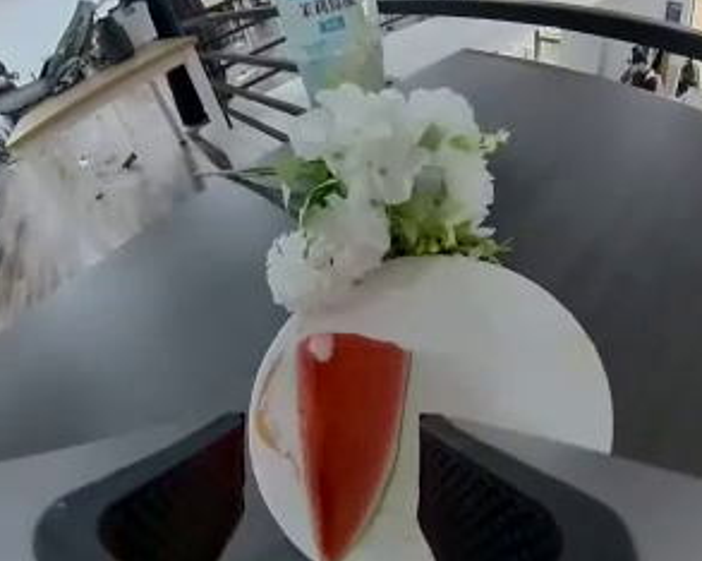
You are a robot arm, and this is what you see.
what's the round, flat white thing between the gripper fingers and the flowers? It looks like a white plate.
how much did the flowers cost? can't tell from the photo
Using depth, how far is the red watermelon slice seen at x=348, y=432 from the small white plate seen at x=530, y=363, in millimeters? 85 mm
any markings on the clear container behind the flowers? blue printed characters
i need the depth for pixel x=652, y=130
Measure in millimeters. 234 mm
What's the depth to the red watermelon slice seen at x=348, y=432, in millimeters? 109 mm
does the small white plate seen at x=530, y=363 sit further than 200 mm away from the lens no
